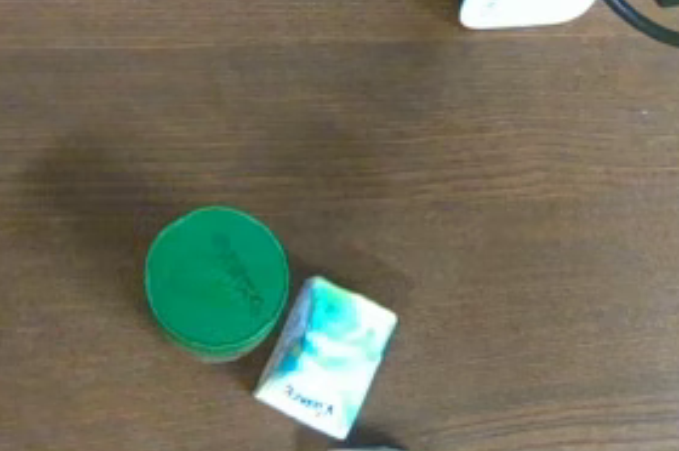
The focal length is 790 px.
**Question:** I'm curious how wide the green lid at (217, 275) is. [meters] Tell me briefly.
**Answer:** 0.066 m, roughly.

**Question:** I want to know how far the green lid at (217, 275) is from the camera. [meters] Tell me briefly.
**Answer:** Close to 0.362 m.

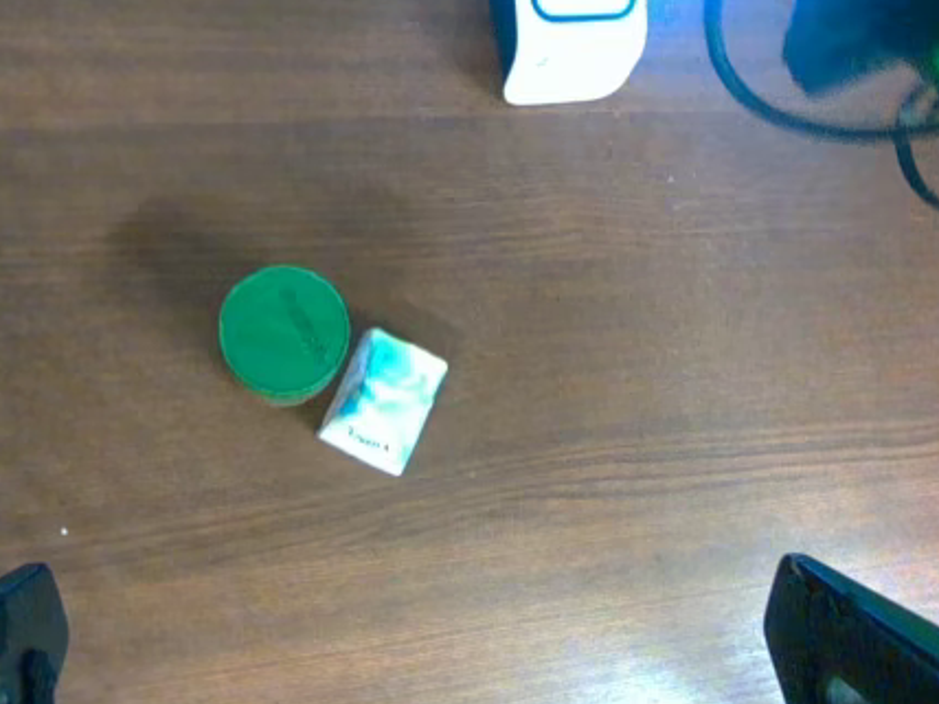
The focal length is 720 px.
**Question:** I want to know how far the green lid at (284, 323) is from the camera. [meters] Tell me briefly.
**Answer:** Close to 0.363 m.

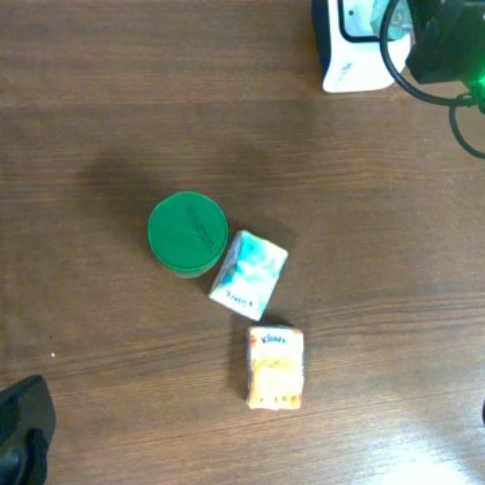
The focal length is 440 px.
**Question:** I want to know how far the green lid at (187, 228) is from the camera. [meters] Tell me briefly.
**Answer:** Close to 0.363 m.

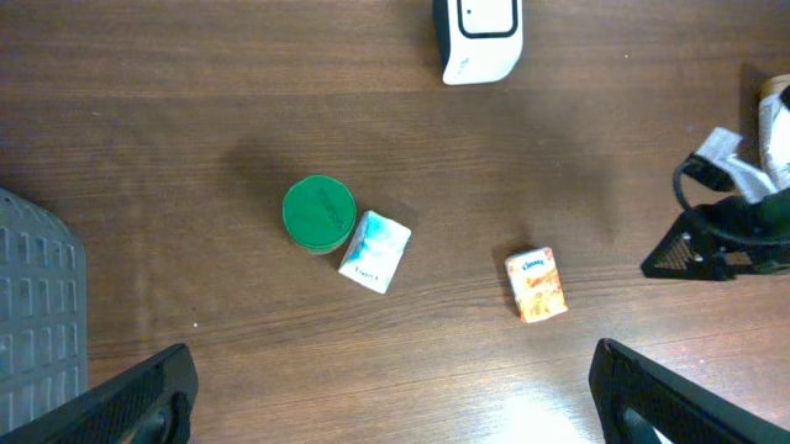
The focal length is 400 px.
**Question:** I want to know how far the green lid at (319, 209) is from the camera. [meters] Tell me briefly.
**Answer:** Close to 0.363 m.

